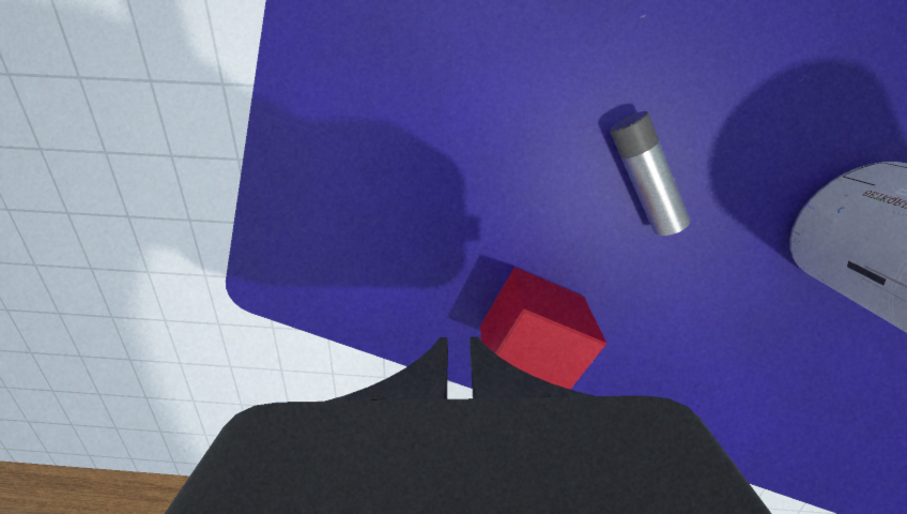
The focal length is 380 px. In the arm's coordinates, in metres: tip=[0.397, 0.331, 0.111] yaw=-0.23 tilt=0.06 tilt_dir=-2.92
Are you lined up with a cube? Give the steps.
Cube: at (542, 329)
Going straight down, the gripper lands at: (463, 266)
Offset right in the image ≈ 0.033 m
Offset up in the image ≈ -0.009 m
Image right, in the arm's axes = (cos(yaw), sin(yaw)) = (cos(-0.23), sin(-0.23)) = (0.974, -0.228)
Image up, in the arm's axes = (-sin(yaw), cos(yaw)) = (0.228, 0.974)
Move = offset right * image right + offset up * image up = 0.033 * (0.974, -0.228) + (-0.009) * (0.228, 0.974) = (0.030, -0.016) m
New position = tip + move = (0.397, 0.331) + (0.030, -0.016) = (0.427, 0.315) m
Length of the move = sqrt(0.030^2 + (-0.016)^2) = 0.034 m
Lined up (within 0.02 m)? 0.034 >= 0.02, so no
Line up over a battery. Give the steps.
Battery: at (650, 174)
Going straight down, the gripper lands at: (463, 266)
Offset right in the image ≈ 0.073 m
Offset up in the image ≈ 0.047 m
Image right, in the arm's axes = (cos(yaw), sin(yaw)) = (cos(-0.23), sin(-0.23)) = (0.974, -0.228)
Image up, in the arm's axes = (-sin(yaw), cos(yaw)) = (0.228, 0.974)
Move = offset right * image right + offset up * image up = 0.073 * (0.974, -0.228) + 0.047 * (0.228, 0.974) = (0.082, 0.029) m
New position = tip + move = (0.397, 0.331) + (0.082, 0.029) = (0.479, 0.360) m
Length of the move = sqrt(0.082^2 + 0.029^2) = 0.087 m
Lined up before moving (within 0.02 m)? 0.087 >= 0.02, so no
